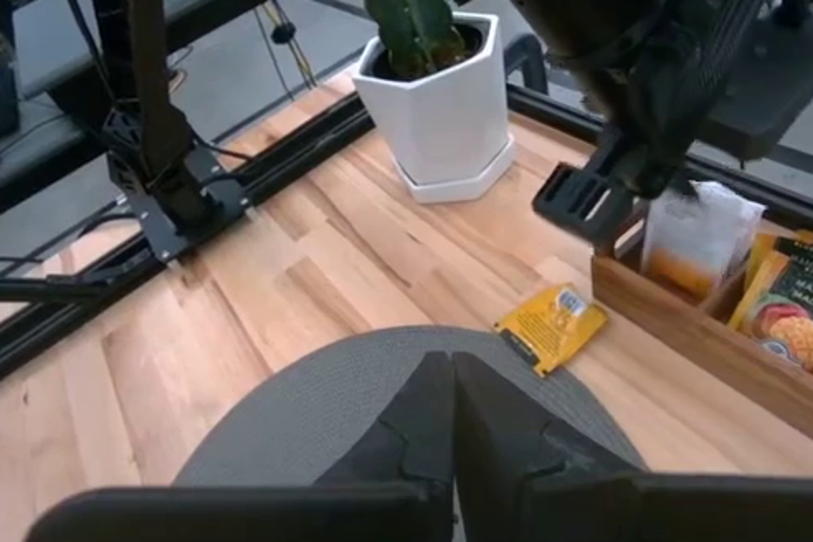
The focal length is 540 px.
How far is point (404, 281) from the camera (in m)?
0.503
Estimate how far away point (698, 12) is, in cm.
24.3
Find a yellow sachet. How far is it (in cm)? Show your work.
Pixel: (552, 328)
Edge pixels: (523, 350), (581, 295)
Span in the image = √((581 - 523)² + (350 - 295)²) = 80 px
Actual span ≈ 6.1 cm
Depth = focal length · actual span / span in the image = 540 · 6.1 / 80 = 41.2 cm
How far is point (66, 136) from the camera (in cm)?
81.6
